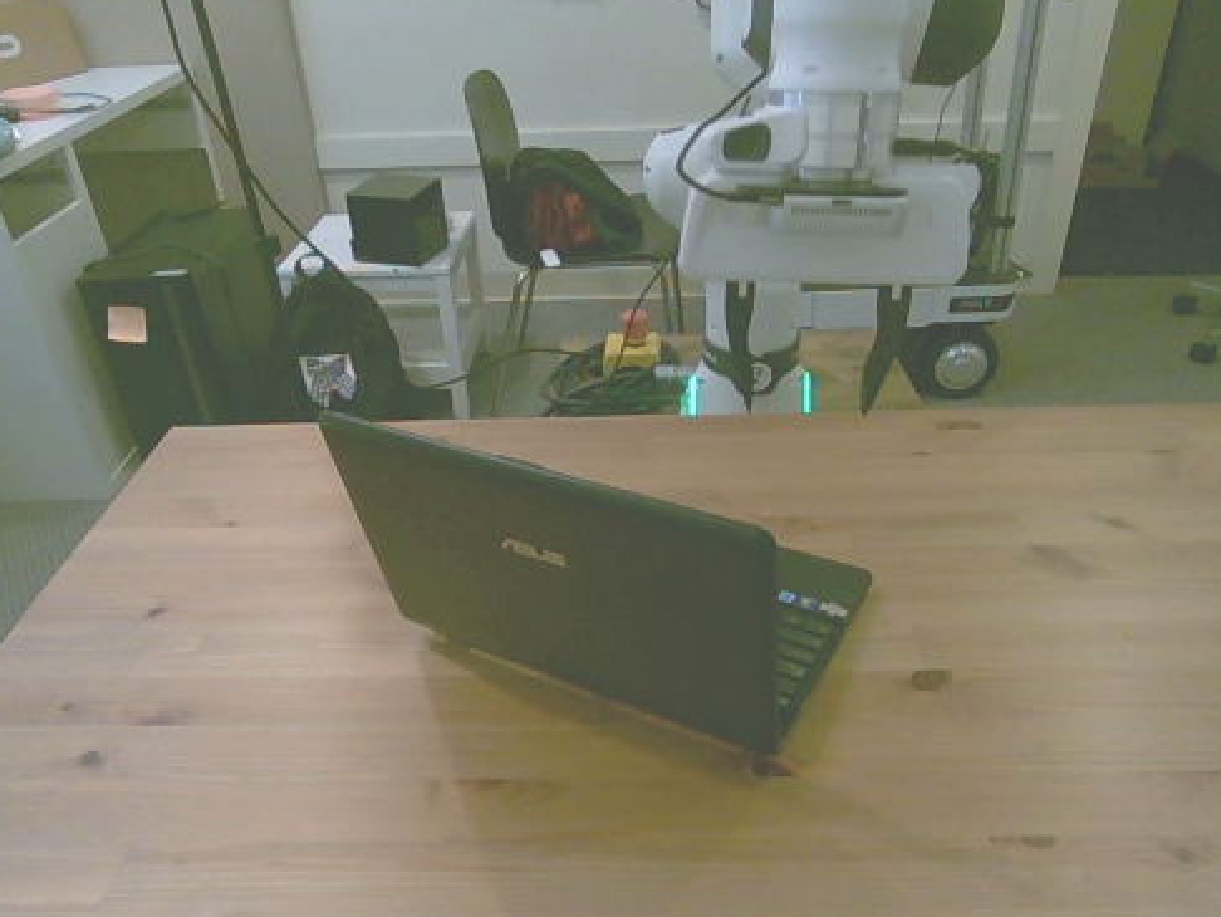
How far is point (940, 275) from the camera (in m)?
0.66
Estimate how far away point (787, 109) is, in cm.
60.9
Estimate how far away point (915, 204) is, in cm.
64.3
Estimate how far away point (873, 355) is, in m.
0.69
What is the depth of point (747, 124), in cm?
61.5
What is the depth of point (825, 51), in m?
0.59
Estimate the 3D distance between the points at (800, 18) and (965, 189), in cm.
15.4
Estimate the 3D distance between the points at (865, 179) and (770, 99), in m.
0.08
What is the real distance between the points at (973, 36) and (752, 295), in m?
0.23
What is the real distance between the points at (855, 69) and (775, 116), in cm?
5.4
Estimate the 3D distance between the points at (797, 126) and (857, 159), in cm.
4.3
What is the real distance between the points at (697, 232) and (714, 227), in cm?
1.2
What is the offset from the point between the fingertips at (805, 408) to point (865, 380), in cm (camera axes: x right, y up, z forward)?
4.1, 1.9, -1.5
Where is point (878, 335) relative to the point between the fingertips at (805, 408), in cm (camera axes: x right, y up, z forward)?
4.4, 4.8, -3.6
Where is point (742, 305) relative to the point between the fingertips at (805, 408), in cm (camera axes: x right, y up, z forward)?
-5.1, 6.9, -3.8
